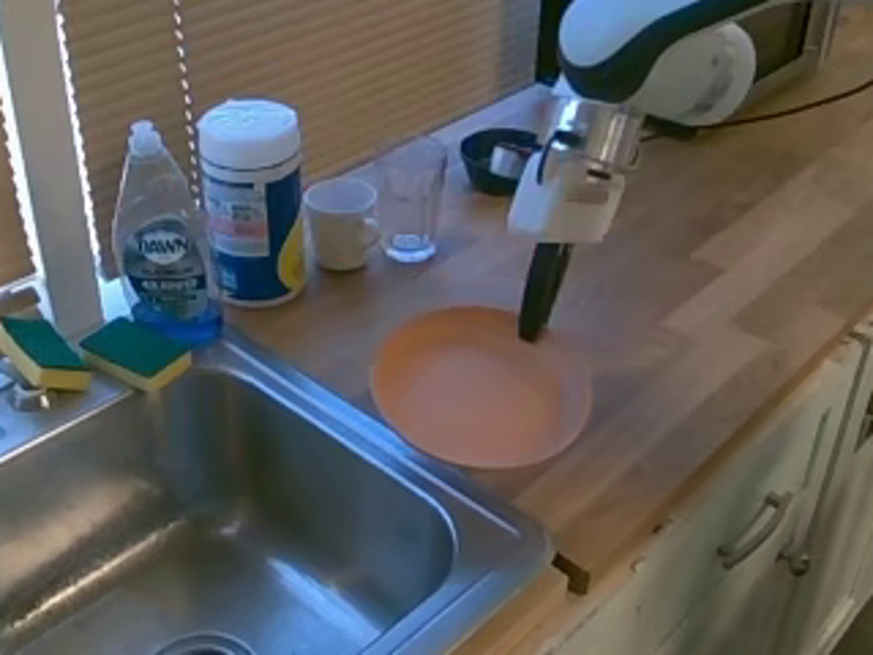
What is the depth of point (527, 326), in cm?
102.2
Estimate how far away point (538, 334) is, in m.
1.019
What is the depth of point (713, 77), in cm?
87.7
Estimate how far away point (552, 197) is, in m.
0.924
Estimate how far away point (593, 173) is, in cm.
97.9
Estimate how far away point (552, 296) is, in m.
1.021
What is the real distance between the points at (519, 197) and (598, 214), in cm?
15.1
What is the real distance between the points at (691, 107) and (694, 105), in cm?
0.3
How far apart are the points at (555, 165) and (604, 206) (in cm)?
15.4
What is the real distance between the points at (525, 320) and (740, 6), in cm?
36.4
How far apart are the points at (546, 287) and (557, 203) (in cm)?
10.0
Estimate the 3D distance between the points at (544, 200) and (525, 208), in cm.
1.8
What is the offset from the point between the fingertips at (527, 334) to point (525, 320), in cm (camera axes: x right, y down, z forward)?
-0.4, -1.3, -0.8
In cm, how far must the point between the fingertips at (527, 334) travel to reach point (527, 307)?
2.9
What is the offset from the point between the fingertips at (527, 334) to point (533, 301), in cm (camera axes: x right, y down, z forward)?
0.2, -3.2, -1.6
